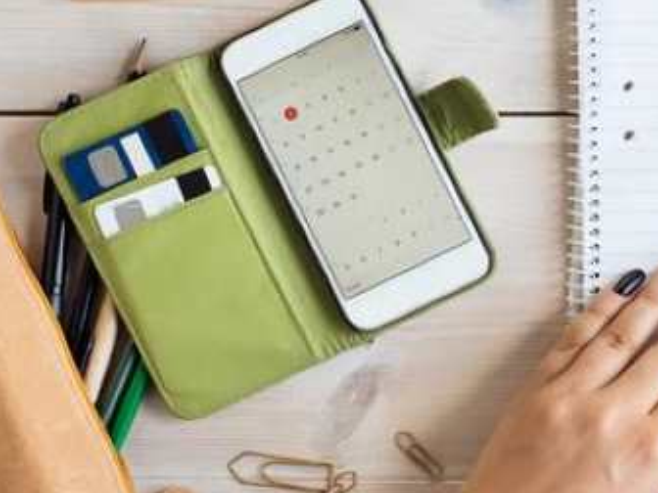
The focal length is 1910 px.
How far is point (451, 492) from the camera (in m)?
0.856
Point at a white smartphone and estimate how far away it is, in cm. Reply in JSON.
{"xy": [357, 159], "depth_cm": 85.0}
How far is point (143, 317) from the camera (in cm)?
84.1
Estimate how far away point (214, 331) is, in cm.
84.4
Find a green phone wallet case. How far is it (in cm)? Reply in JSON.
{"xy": [220, 243], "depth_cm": 84.5}
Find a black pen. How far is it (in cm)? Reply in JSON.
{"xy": [55, 231], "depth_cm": 84.6}
